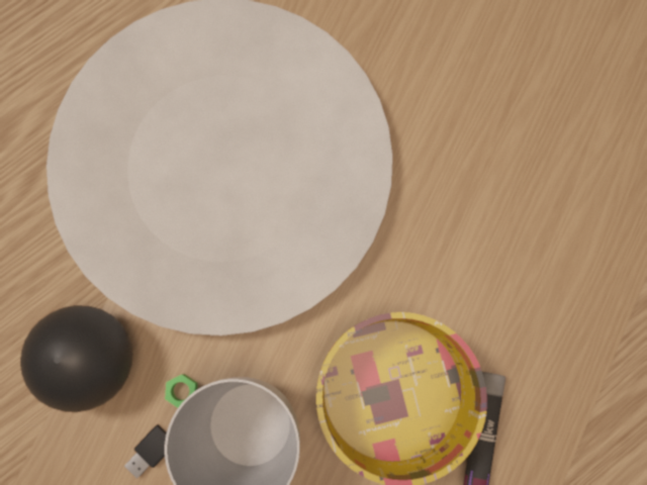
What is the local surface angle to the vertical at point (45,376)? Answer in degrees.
69

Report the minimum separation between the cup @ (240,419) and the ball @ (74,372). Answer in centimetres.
4.9

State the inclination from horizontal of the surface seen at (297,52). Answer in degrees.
19

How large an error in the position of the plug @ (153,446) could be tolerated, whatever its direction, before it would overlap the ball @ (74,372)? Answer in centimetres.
3.5

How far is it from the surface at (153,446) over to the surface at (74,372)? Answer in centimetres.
8.4

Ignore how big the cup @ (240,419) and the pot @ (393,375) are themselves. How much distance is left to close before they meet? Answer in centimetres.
1.2

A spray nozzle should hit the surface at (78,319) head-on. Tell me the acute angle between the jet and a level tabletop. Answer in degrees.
41

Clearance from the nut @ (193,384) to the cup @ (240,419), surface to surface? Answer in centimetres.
1.2

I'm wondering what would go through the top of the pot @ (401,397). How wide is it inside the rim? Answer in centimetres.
9.4

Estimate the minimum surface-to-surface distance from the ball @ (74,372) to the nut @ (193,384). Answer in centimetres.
2.5

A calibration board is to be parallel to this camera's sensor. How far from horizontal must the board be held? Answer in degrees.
8

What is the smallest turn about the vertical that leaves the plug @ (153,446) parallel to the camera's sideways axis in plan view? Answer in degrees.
47

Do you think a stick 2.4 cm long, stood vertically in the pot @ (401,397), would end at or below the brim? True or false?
true

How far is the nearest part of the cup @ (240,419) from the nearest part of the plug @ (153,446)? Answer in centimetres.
2.3

